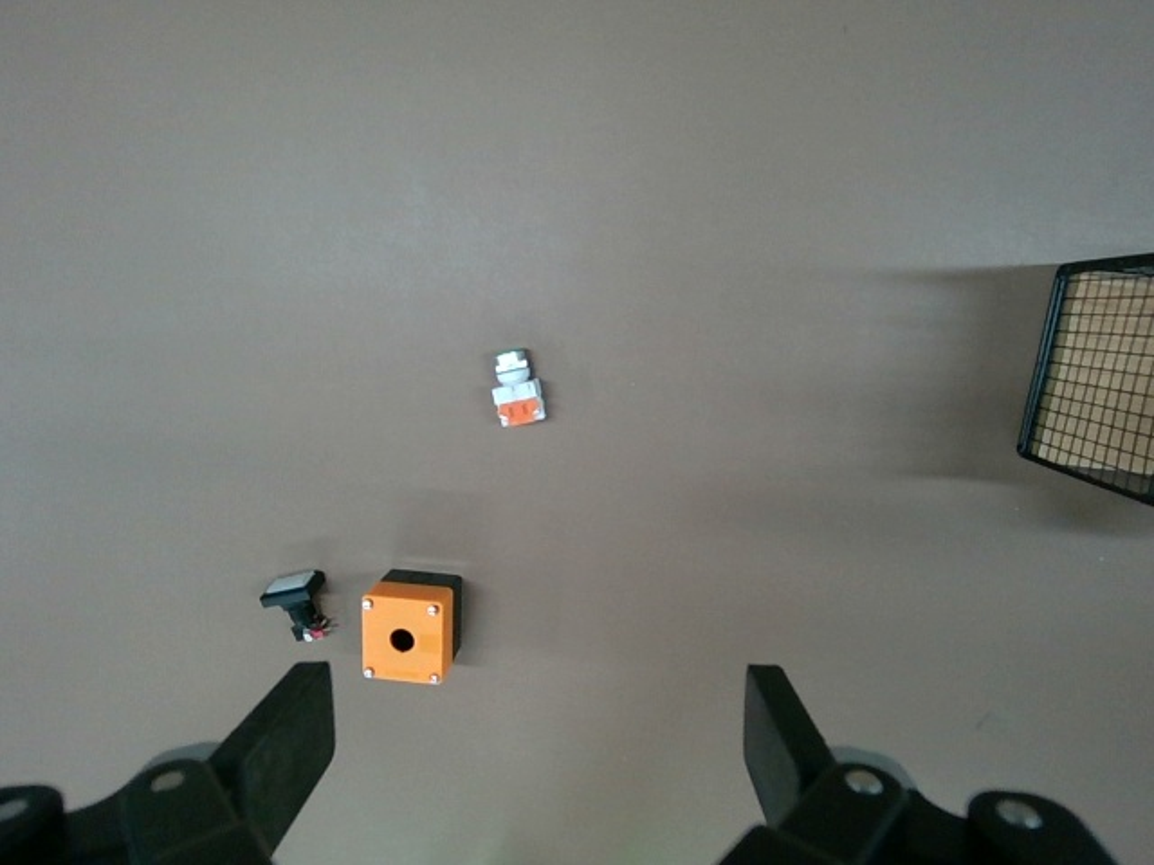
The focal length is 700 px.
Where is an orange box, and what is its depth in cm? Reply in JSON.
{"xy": [413, 628], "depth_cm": 59.6}
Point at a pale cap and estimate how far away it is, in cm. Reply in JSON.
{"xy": [294, 597], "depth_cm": 64.0}
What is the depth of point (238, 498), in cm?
65.8
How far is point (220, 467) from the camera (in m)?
0.654
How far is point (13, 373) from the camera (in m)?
0.655
